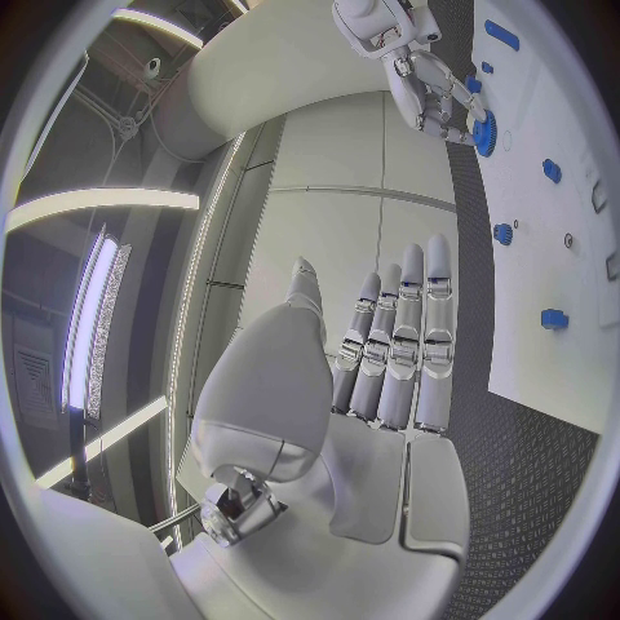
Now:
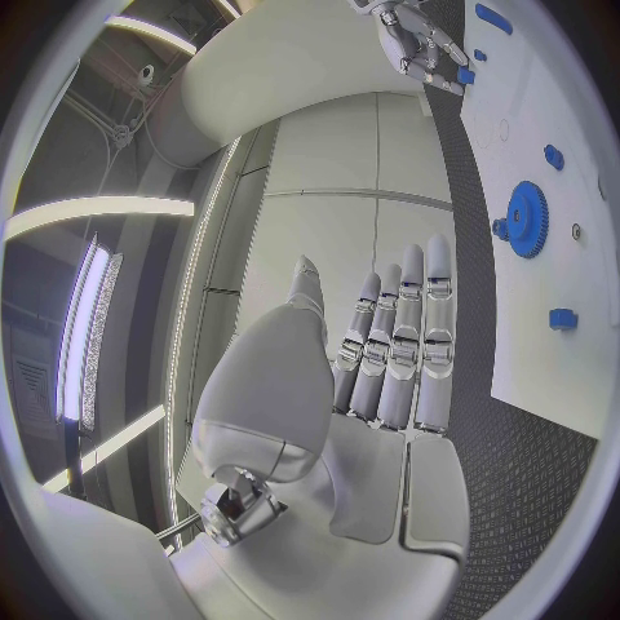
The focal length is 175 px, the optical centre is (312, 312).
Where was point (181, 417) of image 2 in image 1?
[182, 410]
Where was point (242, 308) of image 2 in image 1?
[245, 301]
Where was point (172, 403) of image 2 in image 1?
[174, 395]
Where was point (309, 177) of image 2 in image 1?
[314, 174]
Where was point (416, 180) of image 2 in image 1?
[421, 180]
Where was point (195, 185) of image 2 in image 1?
[200, 178]
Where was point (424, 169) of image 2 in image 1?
[429, 170]
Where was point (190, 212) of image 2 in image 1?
[195, 205]
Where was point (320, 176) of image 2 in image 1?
[326, 173]
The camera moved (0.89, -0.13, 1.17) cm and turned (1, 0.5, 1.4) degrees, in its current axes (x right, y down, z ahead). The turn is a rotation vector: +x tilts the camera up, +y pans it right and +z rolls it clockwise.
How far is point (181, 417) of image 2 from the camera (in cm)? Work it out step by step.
In image 1: (182, 410)
Lens distortion: too large to triangulate
Depth: about 140.4 cm
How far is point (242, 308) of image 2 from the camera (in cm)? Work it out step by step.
In image 1: (245, 301)
Lens distortion: small
Without the rotation = (245, 301) rotated by (-1, -0.5, -1.4) degrees = (243, 306)
Shift in y = 306 - 308 = -2 px, too small to triangulate
Depth: about 112.2 cm
